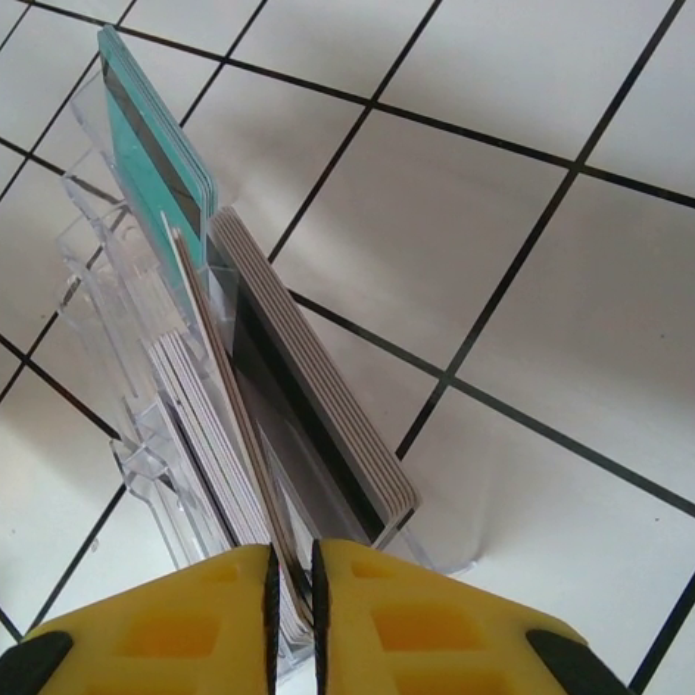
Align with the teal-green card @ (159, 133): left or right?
left
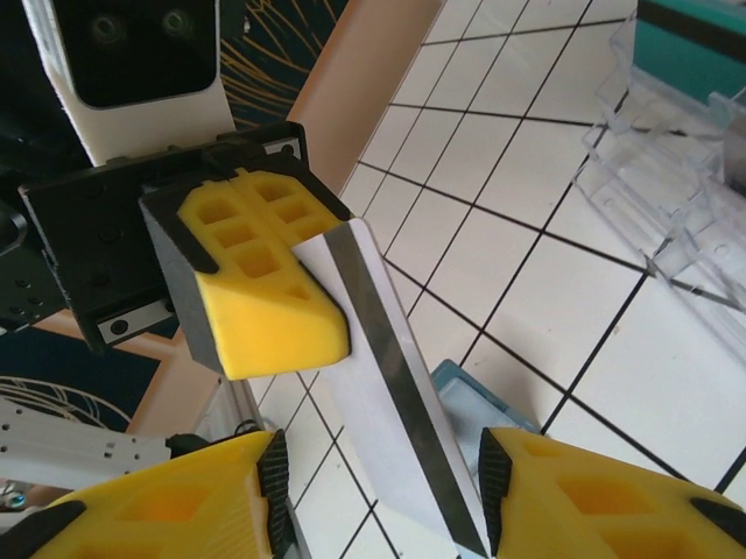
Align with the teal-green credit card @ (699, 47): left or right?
right
